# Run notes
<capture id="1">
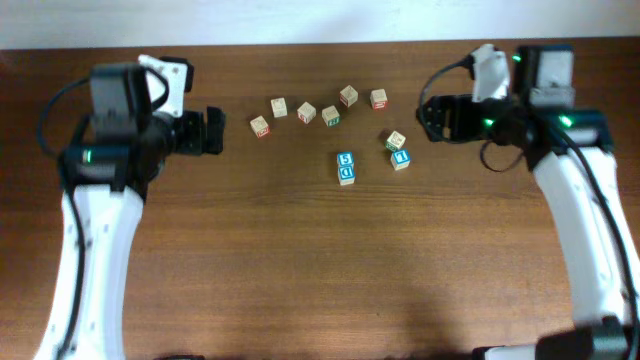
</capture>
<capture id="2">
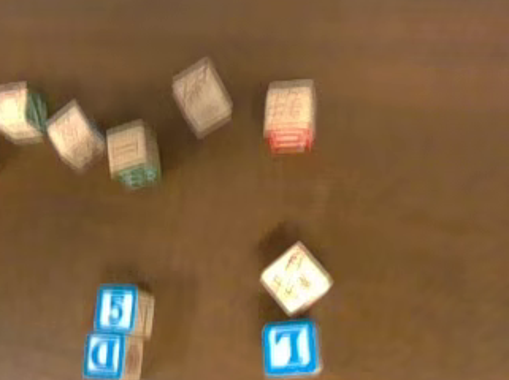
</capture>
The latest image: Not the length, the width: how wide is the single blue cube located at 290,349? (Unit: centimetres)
It measures about 3.2 cm.
